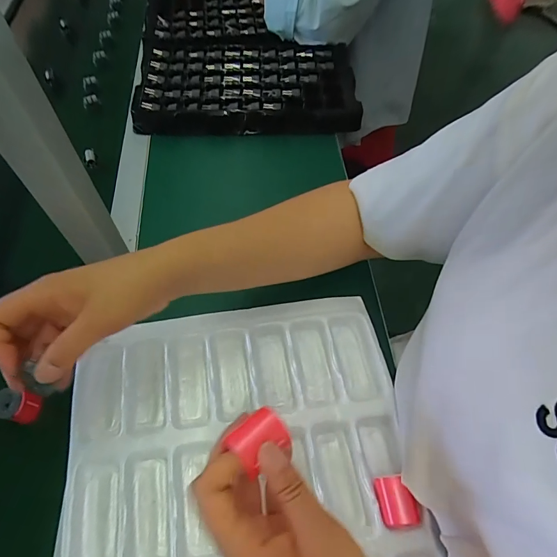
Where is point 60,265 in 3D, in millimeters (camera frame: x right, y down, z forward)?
(-294, -17, 471)

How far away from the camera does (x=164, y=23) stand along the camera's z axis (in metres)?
0.69

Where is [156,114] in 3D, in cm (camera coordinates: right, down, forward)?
(-19.3, -25.6, 55.8)

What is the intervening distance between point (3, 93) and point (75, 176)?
0.276 ft

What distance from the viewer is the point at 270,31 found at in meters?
0.69

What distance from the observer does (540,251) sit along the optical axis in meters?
0.22

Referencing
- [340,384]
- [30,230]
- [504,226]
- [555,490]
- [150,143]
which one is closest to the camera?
[555,490]

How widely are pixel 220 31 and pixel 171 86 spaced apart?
0.578 ft

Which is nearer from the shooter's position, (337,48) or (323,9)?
(323,9)

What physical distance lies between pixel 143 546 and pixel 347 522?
177 millimetres

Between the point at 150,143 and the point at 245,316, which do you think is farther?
the point at 150,143

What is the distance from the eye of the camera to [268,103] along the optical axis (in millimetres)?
592

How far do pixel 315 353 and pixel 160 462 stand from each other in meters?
0.19

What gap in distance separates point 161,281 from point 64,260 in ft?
0.86

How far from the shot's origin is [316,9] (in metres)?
0.61

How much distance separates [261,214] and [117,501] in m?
0.29

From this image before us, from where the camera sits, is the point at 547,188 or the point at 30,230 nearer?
the point at 547,188

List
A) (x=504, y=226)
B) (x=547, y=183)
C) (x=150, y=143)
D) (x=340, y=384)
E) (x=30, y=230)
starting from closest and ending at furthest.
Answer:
(x=547, y=183) → (x=504, y=226) → (x=340, y=384) → (x=30, y=230) → (x=150, y=143)

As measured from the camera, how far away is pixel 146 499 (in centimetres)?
32.7

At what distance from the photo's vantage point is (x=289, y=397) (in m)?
0.39

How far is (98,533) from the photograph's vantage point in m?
0.31

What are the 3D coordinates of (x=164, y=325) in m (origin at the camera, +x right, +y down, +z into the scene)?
(-0.126, 0.051, 0.392)

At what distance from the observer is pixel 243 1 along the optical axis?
0.76m
